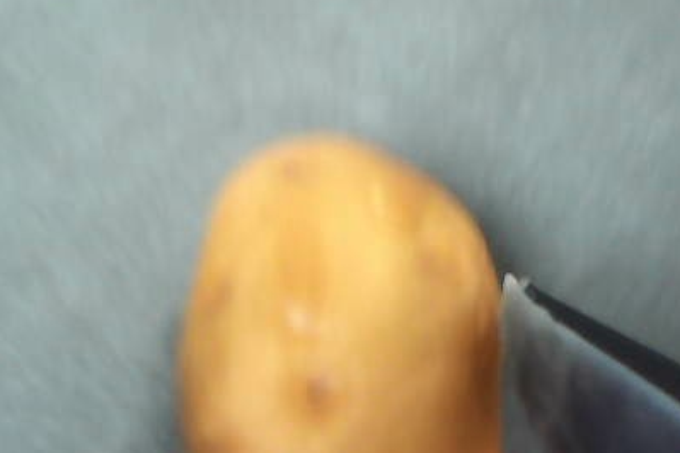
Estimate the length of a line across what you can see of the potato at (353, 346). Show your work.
Real size ≈ 5.9 cm
Edge pixels: (181, 346), (498, 346)
Size in pixels = 498 - 181 = 317 px
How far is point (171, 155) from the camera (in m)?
0.22
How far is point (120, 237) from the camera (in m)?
0.21
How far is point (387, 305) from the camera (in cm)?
13.2
